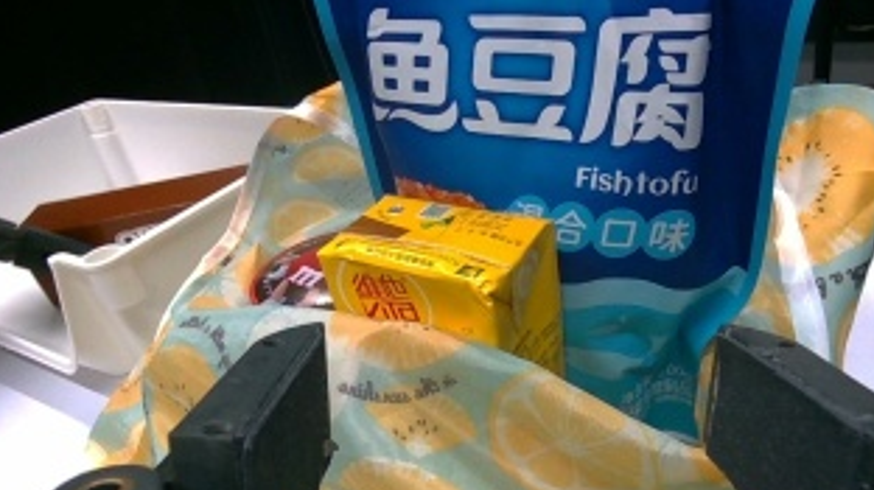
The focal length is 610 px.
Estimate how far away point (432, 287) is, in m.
0.17
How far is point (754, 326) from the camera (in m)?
0.19
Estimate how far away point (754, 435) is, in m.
0.09
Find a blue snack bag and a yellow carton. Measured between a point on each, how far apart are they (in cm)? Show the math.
Blue snack bag: pixel (575, 107), depth ≈ 18.0 cm
Yellow carton: pixel (438, 264), depth ≈ 17.0 cm
Difference in the image plane ≈ 6.3 cm
Depth difference = 18.0 - 17.0 = 1.0 cm
Straight-line distance = sqrt(difference in the image plane^2 + depth difference^2) = sqrt(6.3^2 + 1.0^2) = 6.4 cm
